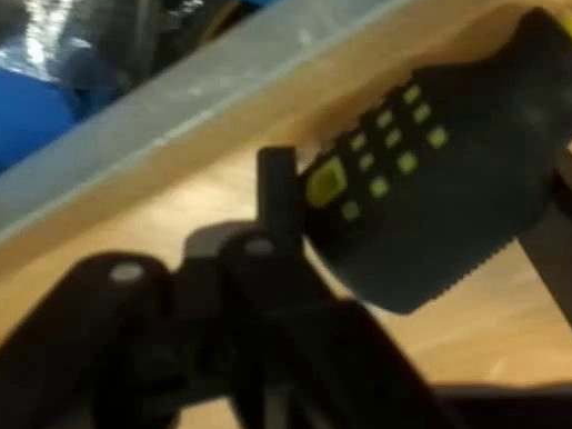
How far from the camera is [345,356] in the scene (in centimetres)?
9.2

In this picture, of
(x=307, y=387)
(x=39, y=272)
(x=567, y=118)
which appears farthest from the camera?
(x=39, y=272)

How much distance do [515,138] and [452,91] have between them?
0.046 ft

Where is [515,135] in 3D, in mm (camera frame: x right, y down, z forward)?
(40, -14, 141)

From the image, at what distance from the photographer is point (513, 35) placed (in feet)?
0.491

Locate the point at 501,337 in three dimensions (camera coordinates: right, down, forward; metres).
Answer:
(0.053, 0.030, 0.203)

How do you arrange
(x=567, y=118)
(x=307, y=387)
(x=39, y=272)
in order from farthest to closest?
(x=39, y=272), (x=567, y=118), (x=307, y=387)

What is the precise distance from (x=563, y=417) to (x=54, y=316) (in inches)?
2.54

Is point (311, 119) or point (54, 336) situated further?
point (311, 119)

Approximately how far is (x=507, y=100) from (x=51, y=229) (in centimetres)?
11.3

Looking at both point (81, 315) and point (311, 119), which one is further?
point (311, 119)

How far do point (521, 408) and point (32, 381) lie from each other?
0.056 m

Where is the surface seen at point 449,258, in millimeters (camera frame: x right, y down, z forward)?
(31, 8, 153)

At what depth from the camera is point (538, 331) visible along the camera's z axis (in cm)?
20.1

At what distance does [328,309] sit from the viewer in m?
0.102

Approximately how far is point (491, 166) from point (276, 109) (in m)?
0.049

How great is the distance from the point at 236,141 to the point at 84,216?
0.044 metres

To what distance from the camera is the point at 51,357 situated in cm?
10.1

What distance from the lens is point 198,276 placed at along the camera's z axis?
0.416 feet

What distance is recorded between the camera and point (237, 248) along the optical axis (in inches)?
4.89

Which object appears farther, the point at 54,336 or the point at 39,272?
the point at 39,272

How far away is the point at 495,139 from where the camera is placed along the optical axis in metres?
0.141

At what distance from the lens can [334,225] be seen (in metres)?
0.154
